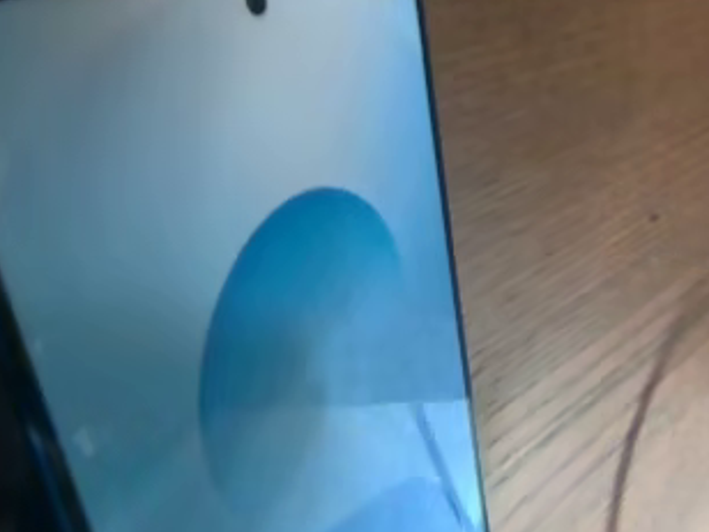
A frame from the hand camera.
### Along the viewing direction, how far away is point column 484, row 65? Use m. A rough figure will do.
approx. 0.14 m

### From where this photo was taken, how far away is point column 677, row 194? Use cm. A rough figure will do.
approx. 20 cm

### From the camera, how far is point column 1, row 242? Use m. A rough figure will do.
approx. 0.07 m

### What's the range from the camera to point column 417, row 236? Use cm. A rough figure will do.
approx. 11 cm

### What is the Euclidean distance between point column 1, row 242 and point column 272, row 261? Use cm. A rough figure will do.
approx. 3 cm

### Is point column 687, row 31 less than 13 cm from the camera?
no

